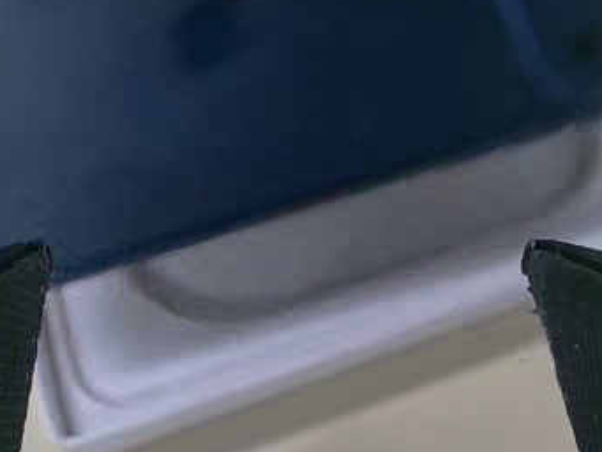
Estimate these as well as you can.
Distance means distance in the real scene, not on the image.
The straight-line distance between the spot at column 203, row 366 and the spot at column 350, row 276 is 4.3 centimetres.
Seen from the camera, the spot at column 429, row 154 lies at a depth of 14.9 centimetres.
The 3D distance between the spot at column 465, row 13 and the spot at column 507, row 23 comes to 0.9 centimetres.
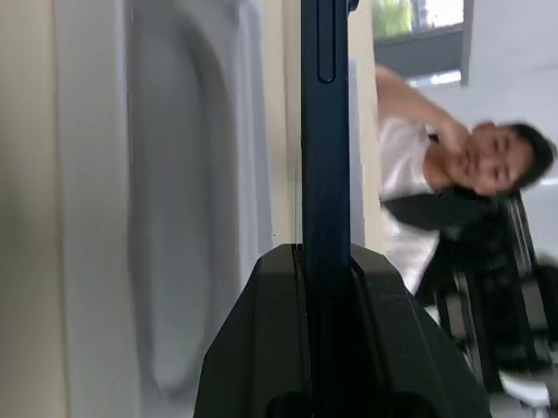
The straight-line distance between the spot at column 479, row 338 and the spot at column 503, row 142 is 91.1 centimetres.
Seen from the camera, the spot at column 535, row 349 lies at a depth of 19.1 centimetres.
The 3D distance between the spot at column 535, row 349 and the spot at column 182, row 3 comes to 20.3 centimetres.
